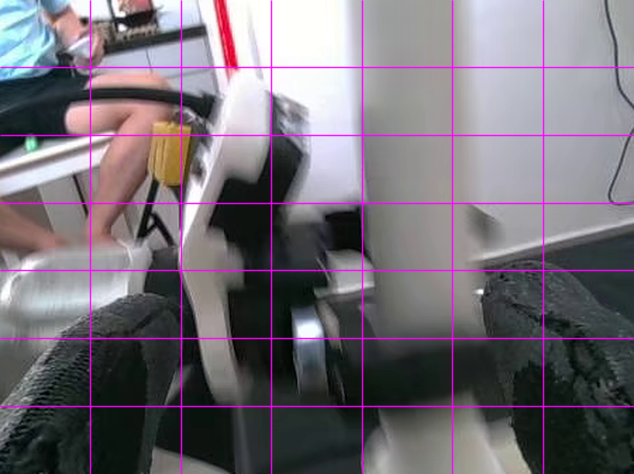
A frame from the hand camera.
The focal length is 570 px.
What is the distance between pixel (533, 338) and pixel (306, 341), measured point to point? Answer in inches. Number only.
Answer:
4.3
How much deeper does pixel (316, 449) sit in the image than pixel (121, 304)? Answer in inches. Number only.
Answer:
8.3
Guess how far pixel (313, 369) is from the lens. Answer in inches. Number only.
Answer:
7.4
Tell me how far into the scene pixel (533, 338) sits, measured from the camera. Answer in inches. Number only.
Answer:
3.2
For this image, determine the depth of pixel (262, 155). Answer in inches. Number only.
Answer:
6.8
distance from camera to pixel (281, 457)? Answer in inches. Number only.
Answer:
11.8
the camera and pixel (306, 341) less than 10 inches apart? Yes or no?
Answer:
yes
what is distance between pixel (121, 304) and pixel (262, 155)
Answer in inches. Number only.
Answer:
3.5
